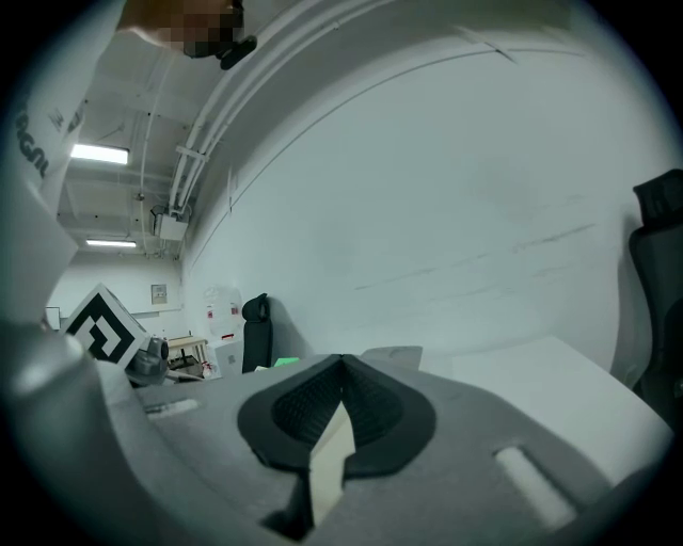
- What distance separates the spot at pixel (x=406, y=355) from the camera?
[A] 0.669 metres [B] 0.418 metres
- [B]
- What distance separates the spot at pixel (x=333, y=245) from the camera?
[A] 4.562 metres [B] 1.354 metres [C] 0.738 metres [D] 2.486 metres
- [C]
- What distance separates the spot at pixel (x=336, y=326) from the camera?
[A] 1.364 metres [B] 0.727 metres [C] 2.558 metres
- [B]
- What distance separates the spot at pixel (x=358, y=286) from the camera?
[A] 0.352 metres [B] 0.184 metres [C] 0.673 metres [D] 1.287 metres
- [C]
